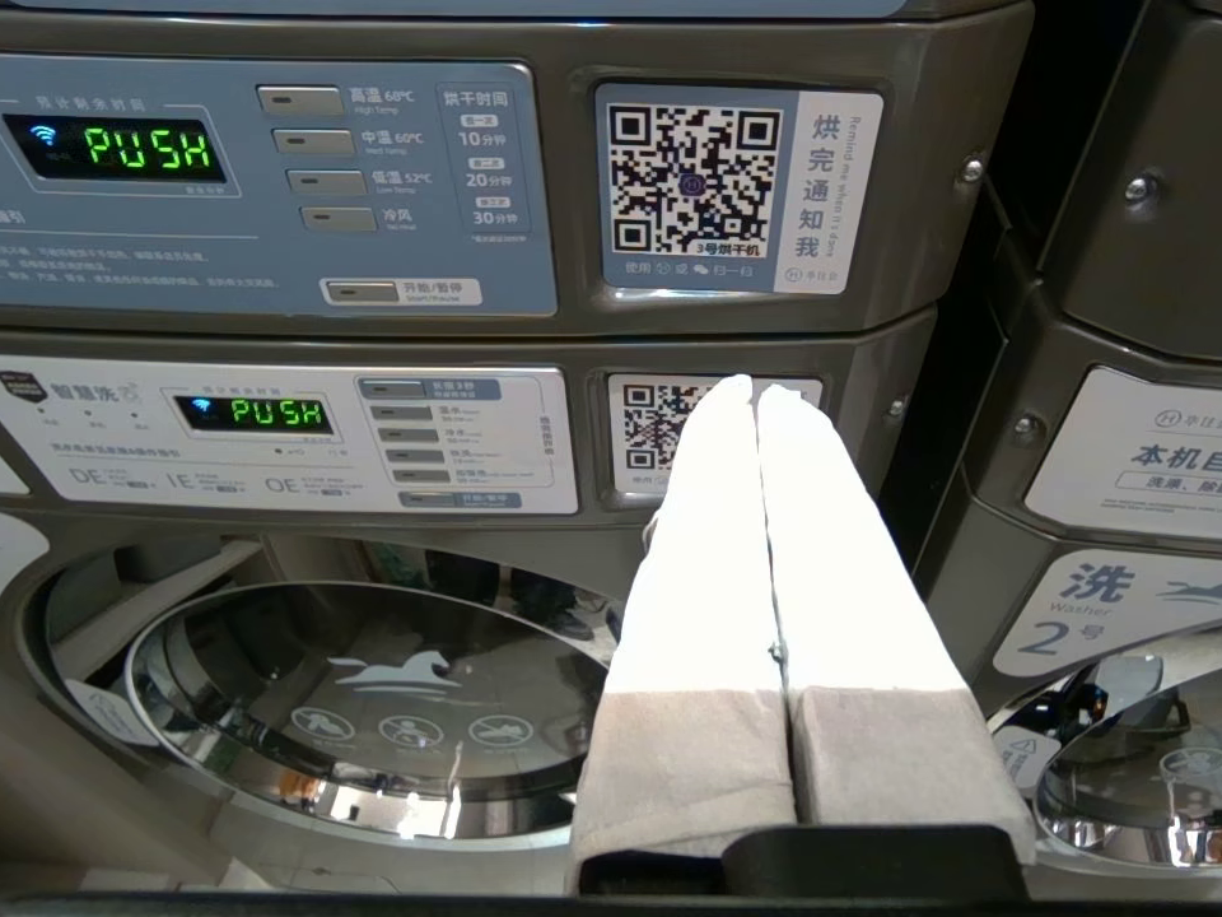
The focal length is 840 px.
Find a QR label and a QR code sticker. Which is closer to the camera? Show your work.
QR label: at (652, 399), depth ≈ 39.3 cm
QR code sticker: at (691, 150), depth ≈ 29.8 cm
Comparison: 29.8 < 39.3
Closer to the camera: QR code sticker
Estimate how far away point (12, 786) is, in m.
0.866
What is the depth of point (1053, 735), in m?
0.641
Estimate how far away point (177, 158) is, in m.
0.298
